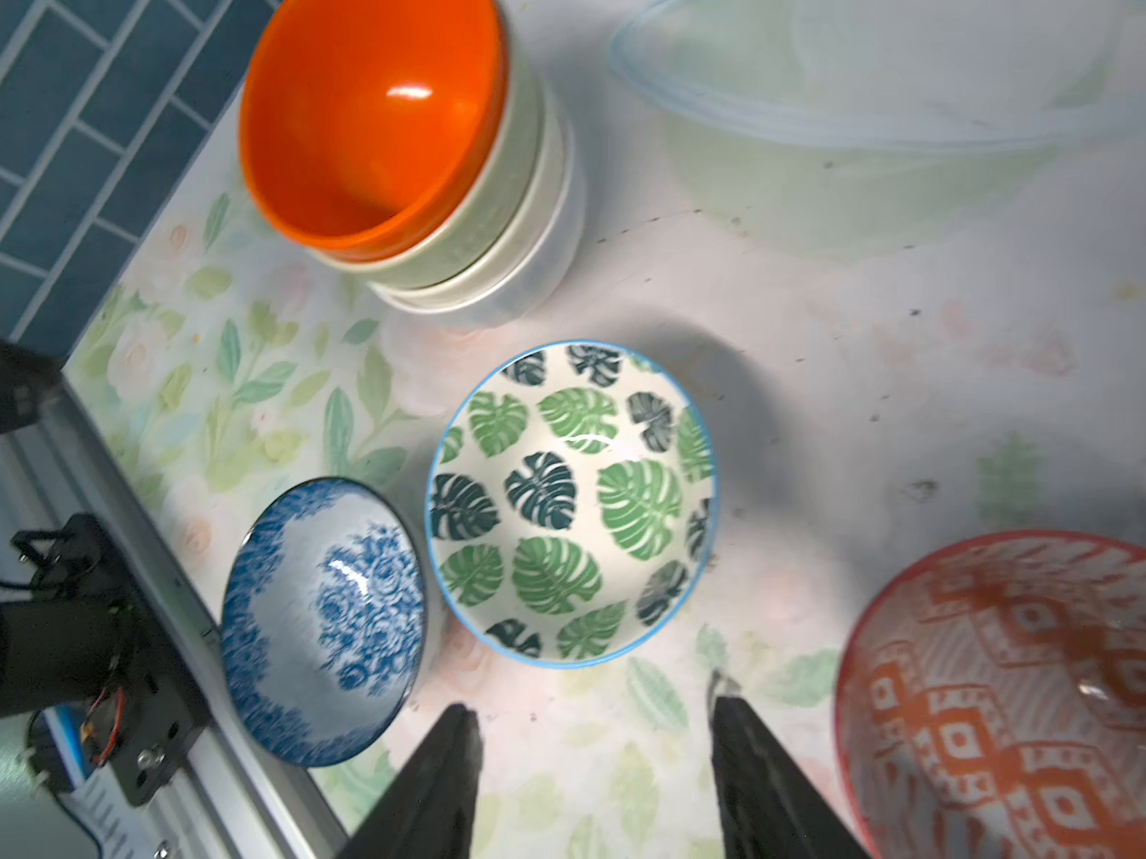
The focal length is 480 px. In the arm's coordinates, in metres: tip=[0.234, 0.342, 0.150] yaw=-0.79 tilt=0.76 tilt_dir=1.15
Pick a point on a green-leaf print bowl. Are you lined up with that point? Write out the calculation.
Green-leaf print bowl: pixel (569, 505)
Going straight down, the gripper lands at: (680, 633)
Error right in the picture ≈ -0.050 m
Error up in the picture ≈ 0.055 m
Picture right, in the arm's axes = (cos(yaw), sin(yaw)) = (cos(-0.79), sin(-0.79)) = (0.704, -0.710)
Picture up, in the arm's axes = (-sin(yaw), cos(yaw)) = (0.710, 0.704)
Move = error right × picture right + error up × picture up = -0.050 × (0.704, -0.710) + 0.055 × (0.710, 0.704) = (0.004, 0.074) m
New position = tip + move = (0.234, 0.342) + (0.004, 0.074) = (0.238, 0.416) m
Length of the move = √(0.004² + 0.074²) = 0.074 m
Lined up (within 0.02 m)? 0.074 ≥ 0.02, so no
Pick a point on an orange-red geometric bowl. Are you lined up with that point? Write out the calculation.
Orange-red geometric bowl: pixel (1063, 699)
Going straight down, the gripper lands at: (680, 633)
Error right in the picture ≈ 0.132 m
Error up in the picture ≈ -0.014 m
Picture right, in the arm's axes = (cos(yaw), sin(yaw)) = (cos(-0.79), sin(-0.79)) = (0.704, -0.710)
Picture up, in the arm's axes = (-sin(yaw), cos(yaw)) = (0.710, 0.704)
Move = error right × picture right + error up × picture up = 0.132 × (0.704, -0.710) + (-0.014) × (0.710, 0.704) = (0.083, -0.104) m
New position = tip + move = (0.234, 0.342) + (0.083, -0.104) = (0.317, 0.238) m
Length of the move = √(0.083² + (-0.104)²) = 0.133 m
Lined up (within 0.02 m)? 0.133 ≥ 0.02, so no
